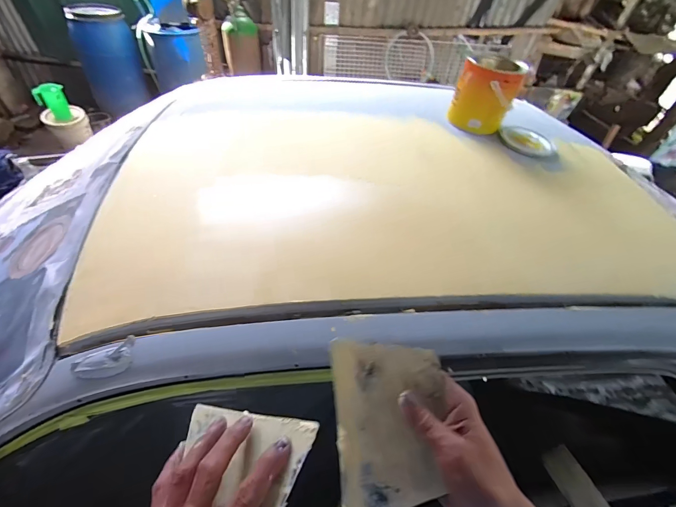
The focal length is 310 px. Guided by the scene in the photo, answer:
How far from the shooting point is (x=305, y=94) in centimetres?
115.6

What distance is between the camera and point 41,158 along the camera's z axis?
1451mm

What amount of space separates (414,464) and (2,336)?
0.652m

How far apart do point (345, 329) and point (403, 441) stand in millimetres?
212

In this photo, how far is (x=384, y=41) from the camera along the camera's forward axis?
2.454 m

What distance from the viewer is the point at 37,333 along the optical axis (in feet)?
1.584

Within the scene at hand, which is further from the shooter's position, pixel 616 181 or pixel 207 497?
pixel 616 181

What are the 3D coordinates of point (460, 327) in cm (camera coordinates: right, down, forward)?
(19.0, 11.5, 48.7)

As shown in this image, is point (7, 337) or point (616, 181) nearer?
point (7, 337)

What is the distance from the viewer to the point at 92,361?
0.430 m

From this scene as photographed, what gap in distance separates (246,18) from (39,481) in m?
2.505

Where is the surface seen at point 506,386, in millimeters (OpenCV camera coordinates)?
(747, 590, 1387)

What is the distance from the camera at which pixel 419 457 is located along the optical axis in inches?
10.52

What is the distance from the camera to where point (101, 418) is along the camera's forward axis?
0.441m

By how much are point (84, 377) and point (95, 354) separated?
0.034m

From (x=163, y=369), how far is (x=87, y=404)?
11.6 cm

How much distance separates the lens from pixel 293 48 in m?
2.307

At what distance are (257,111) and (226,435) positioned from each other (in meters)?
0.987

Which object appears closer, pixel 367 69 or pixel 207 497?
pixel 207 497

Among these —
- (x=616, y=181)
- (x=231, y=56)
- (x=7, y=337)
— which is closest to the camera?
(x=7, y=337)

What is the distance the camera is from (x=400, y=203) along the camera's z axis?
0.839m

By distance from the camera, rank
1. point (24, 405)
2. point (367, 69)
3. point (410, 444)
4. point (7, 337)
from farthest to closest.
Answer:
point (367, 69) > point (7, 337) > point (24, 405) > point (410, 444)

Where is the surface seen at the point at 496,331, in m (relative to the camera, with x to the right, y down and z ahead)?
(0.249, 0.123, 0.494)
